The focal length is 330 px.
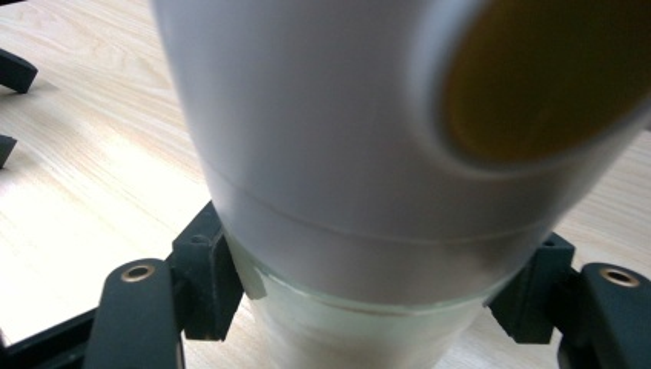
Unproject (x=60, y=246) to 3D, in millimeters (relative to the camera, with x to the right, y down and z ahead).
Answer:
(-118, 28, 148)

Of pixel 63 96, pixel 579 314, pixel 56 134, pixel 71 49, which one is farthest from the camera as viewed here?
pixel 71 49

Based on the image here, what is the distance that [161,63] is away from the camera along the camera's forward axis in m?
0.28

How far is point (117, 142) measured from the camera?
20.3cm

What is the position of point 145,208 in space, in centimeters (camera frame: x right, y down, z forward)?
(-9.0, 1.2, 16.6)

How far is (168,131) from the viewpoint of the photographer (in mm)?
212

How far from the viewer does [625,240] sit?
0.558 feet

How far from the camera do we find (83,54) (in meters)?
0.29

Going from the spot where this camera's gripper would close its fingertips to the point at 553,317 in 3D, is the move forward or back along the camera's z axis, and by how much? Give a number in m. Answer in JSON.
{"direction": "back", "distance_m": 0.040}

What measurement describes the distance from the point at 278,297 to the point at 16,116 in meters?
0.25

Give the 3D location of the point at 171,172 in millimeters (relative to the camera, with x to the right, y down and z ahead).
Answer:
(-85, -6, 185)

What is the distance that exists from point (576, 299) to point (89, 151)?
0.23 metres

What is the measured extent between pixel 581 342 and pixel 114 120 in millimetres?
255

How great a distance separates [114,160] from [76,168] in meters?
0.02

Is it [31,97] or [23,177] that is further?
[31,97]

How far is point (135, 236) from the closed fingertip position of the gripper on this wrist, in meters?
0.11

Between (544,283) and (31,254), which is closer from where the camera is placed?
(544,283)

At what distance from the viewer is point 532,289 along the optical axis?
7.3 centimetres

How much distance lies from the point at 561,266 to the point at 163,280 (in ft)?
0.27

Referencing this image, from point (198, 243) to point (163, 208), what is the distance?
0.364ft

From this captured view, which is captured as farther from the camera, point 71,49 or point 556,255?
point 71,49

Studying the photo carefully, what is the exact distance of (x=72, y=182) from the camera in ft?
0.58

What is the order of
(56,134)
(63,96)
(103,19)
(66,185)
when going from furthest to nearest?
(103,19) > (63,96) > (56,134) > (66,185)

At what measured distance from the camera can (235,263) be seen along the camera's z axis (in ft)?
0.26

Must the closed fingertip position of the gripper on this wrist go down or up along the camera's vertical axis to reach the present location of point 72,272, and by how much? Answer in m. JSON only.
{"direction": "down", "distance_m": 0.031}

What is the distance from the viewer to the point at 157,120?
22.0 centimetres

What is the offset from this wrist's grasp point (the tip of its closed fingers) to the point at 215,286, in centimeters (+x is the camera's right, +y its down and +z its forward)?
(-3.3, 1.6, -4.0)
